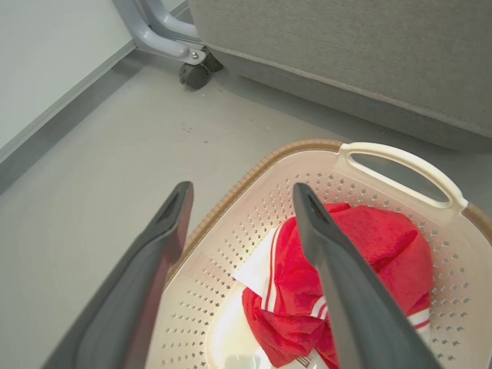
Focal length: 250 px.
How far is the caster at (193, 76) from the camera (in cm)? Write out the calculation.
Actual size ≈ 7.0 cm
Opposite edges: (179, 76), (210, 76)
Size in pixels = 210 - 179 = 31 px
Distance = focal length * actual size / size in pixels = 250 * 7.0 / 31 = 56.5 cm
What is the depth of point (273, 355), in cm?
28.8
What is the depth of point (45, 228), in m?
0.47
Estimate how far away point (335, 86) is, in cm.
34.8
